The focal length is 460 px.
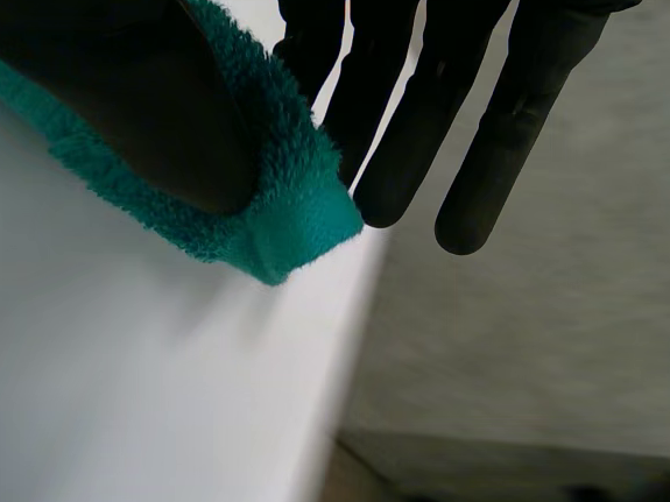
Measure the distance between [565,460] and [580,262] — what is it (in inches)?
24.03

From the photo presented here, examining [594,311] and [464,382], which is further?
[464,382]

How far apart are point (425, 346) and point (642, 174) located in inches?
20.24

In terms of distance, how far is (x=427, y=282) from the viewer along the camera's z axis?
0.86 meters

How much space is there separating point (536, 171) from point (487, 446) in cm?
77.6

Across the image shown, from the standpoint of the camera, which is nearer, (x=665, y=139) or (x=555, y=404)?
(x=665, y=139)

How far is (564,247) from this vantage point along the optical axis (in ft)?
2.43

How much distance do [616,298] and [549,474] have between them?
608mm

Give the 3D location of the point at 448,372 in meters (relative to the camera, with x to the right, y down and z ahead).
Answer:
(0.245, 0.263, 1.012)

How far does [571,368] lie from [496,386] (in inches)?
6.19

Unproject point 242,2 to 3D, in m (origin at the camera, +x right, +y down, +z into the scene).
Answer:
(-0.061, -0.164, 0.295)

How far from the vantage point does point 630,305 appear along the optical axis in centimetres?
77.8

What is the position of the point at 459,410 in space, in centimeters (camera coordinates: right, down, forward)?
(29.3, 37.5, 109.5)

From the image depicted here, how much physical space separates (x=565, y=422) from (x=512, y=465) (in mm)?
243

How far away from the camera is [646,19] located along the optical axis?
0.52 meters

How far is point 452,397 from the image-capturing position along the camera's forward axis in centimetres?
106.9

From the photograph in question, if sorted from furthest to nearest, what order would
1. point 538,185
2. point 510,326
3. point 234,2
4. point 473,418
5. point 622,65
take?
point 473,418, point 510,326, point 538,185, point 622,65, point 234,2

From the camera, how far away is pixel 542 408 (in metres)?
1.00

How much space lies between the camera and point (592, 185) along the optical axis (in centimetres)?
66.4

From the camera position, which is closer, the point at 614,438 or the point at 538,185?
the point at 538,185

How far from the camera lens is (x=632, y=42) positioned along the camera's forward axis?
0.54 m

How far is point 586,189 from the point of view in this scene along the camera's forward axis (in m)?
0.67

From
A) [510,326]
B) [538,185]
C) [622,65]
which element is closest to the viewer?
[622,65]
